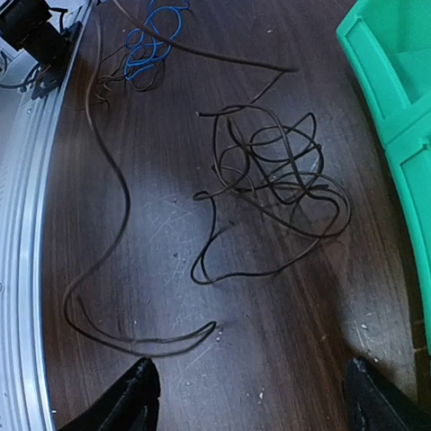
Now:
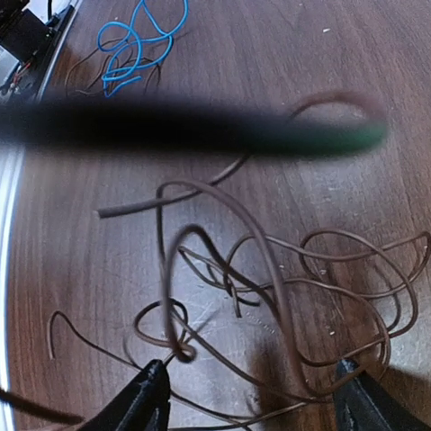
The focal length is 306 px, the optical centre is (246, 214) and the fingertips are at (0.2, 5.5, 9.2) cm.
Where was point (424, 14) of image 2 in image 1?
[331, 13]
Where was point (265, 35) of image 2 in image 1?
[232, 36]
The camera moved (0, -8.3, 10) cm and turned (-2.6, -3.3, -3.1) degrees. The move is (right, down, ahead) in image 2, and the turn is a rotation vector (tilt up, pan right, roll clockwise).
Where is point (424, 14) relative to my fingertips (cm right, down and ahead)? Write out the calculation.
Match in image 1: (331, 13)
Lens distortion: too large to triangulate
Depth ≈ 14.6 cm
Right of the camera ≈ 11.6 cm
Down from the camera ≈ -13.0 cm
Offset = (right, down, depth) - fingertips = (11.6, -13.0, 14.6) - (0.2, 5.5, 9.2) = (11.4, -18.5, 5.4) cm
Is that point where the fingertips would close? no
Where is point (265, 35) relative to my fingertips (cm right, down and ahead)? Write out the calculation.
Match in image 1: (232, 36)
Lens distortion: too large to triangulate
Depth ≈ 18.0 cm
Right of the camera ≈ 1.3 cm
Down from the camera ≈ -11.9 cm
Offset = (right, down, depth) - fingertips = (1.3, -11.9, 18.0) - (0.2, 5.5, 9.2) = (1.1, -17.4, 8.8) cm
Is that point where the fingertips would close? no
